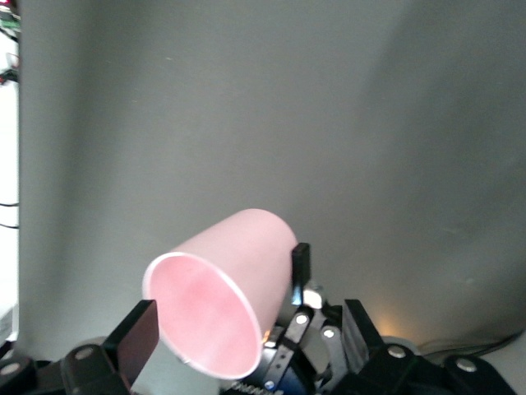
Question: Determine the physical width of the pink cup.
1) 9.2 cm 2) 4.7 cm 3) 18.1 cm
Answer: 1)

